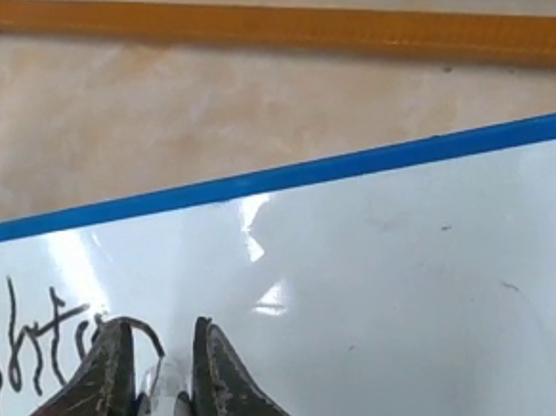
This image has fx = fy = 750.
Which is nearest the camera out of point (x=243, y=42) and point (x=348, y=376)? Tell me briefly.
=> Point (x=348, y=376) is closest.
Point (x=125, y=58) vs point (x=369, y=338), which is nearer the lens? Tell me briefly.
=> It looks like point (x=369, y=338) is nearer.
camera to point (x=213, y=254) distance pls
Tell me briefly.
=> Depth: 20 cm.
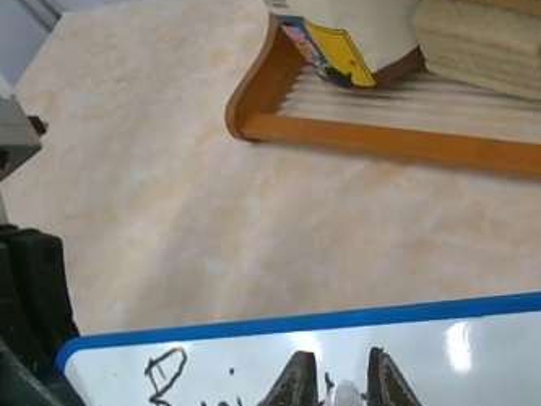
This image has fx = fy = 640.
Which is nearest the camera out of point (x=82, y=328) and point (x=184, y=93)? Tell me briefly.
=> Point (x=82, y=328) is closest.
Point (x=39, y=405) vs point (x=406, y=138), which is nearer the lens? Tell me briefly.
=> It looks like point (x=39, y=405) is nearer.
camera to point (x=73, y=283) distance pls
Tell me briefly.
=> Depth: 57 cm.
